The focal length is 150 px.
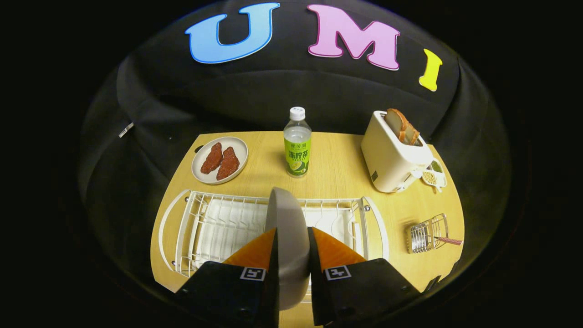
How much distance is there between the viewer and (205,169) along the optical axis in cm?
42.0

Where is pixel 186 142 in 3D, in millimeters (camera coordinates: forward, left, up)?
(615, 573, 164)

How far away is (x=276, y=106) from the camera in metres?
0.504

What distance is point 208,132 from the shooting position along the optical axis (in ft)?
1.938

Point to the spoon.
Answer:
(448,241)

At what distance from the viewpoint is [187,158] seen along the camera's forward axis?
485 mm

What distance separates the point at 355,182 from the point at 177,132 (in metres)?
0.821

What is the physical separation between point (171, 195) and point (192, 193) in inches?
7.64

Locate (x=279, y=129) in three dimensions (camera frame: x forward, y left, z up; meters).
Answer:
(0.602, 0.068, 0.194)

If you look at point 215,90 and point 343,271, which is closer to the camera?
point 343,271

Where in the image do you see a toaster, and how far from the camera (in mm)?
[393, 157], 287 mm

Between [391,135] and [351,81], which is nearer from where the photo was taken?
[391,135]

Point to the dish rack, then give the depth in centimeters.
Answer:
[200,222], 30.7 centimeters

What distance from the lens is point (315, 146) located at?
50.2 centimetres

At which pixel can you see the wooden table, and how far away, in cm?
[337,168], 44.1 cm

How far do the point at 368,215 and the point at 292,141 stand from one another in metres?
0.288

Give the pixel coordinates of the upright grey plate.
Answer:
(287, 237)

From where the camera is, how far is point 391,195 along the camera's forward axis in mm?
370

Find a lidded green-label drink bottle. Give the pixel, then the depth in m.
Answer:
(297,142), 0.306 m

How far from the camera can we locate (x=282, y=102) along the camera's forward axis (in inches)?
19.21

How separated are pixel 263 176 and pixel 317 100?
0.362 m

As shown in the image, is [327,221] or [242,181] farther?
[242,181]

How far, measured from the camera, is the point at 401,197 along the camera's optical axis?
0.361 meters
